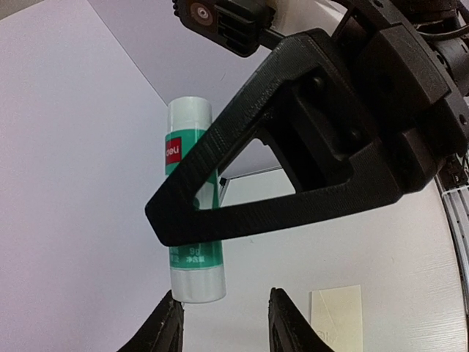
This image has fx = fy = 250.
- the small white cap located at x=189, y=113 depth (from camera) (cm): 8.9
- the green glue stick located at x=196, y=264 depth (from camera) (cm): 7.7
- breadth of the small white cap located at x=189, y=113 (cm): 1.6
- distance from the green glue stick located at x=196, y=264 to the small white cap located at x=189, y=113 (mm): 53
